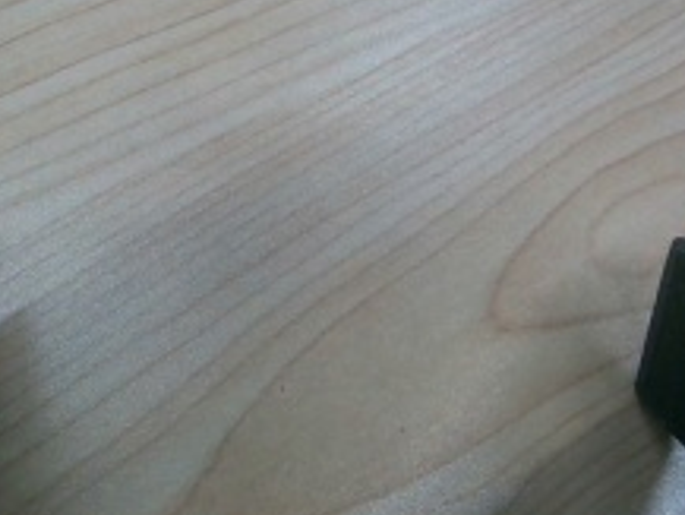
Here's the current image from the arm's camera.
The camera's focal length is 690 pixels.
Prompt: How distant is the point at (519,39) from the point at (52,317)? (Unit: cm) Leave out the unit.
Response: 9.4

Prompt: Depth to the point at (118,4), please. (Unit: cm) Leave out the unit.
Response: 11.9

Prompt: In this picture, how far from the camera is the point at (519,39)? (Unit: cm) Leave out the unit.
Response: 12.8

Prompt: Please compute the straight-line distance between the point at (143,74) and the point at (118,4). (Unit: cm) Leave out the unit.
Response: 1.7

